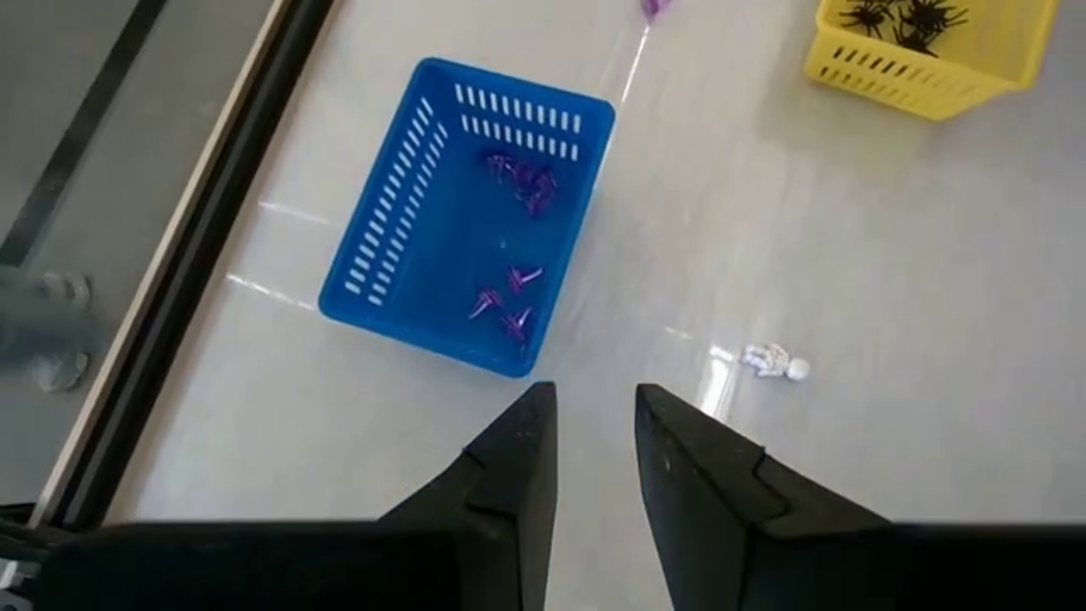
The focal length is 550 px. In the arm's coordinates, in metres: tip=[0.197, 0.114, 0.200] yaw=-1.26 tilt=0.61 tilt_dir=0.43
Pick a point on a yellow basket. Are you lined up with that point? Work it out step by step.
Yellow basket: pixel (990, 51)
Going straight down, the gripper lands at: (597, 439)
Gap right in the image ≈ 0.236 m
Gap up in the image ≈ 0.220 m
Image right, in the arm's axes = (cos(yaw), sin(yaw)) = (cos(-1.26), sin(-1.26)) = (0.306, -0.952)
Image up, in the arm's axes = (-sin(yaw), cos(yaw)) = (0.952, 0.306)
Move = gap right * image right + gap up * image up = 0.236 * (0.306, -0.952) + 0.220 * (0.952, 0.306) = (0.282, -0.157) m
Goal = tip + move = (0.197, 0.114) + (0.282, -0.157) = (0.479, -0.043) m
Distance to move = sqrt(0.282^2 + (-0.157)^2) = 0.323 m
Lined up (within 0.02 m)? 0.323 >= 0.02, so no
